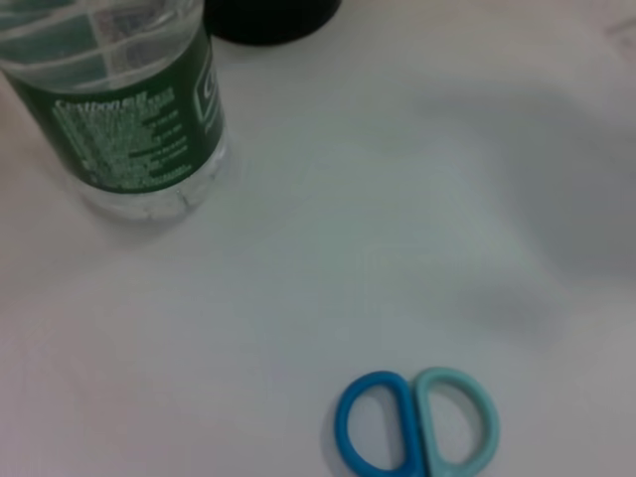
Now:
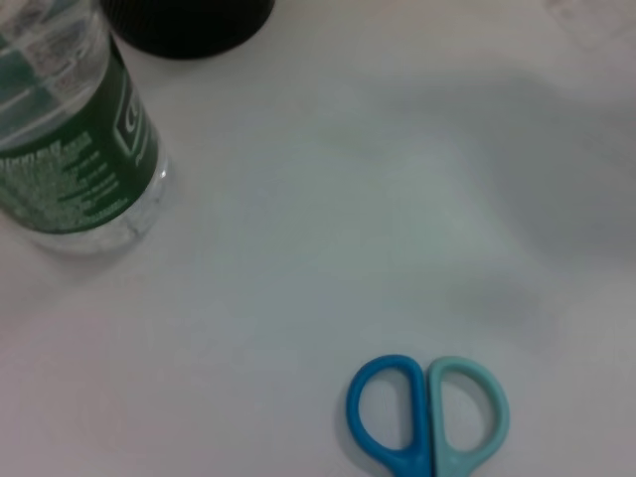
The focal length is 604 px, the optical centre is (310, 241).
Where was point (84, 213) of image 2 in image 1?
[150, 173]
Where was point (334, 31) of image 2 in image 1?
[397, 35]
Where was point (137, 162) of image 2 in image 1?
[206, 130]
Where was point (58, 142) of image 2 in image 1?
[144, 93]
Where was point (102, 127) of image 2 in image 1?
[185, 87]
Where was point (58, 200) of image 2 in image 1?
[129, 155]
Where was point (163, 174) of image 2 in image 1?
[221, 154]
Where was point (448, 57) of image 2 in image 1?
[508, 71]
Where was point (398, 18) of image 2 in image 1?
[461, 30]
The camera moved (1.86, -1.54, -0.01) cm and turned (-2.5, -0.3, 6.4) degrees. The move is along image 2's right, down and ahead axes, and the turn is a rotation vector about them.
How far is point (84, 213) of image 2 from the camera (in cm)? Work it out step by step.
Match in image 1: (150, 173)
Lens distortion: small
With the camera's turn undone = (150, 173) rotated by (2.5, 0.3, -6.4) degrees = (144, 165)
Parallax in x = 144 - 84 = 60 px
Pixels from centre = 144 - 310 = -166 px
Depth = (focal length * move right - pixels from centre * move ahead) / parallax = (604 * 1.86 - (-166) * (-0.01)) / 60 = (1123.44 - 1.66) / 60 = 1121.78 / 60 = 18.7 cm
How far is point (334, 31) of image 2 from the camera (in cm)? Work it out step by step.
Match in image 1: (397, 35)
Lens distortion: small
With the camera's turn undone = (397, 35) rotated by (2.5, 0.3, -6.4) degrees = (376, -4)
Parallax in x = 376 - 334 = 42 px
Pixels from centre = 376 - 310 = 66 px
Depth = (focal length * move right - pixels from centre * move ahead) / parallax = (604 * 1.86 - 66 * (-0.01)) / 42 = (1123.44 - (-0.66)) / 42 = 1124.1 / 42 = 26.8 cm
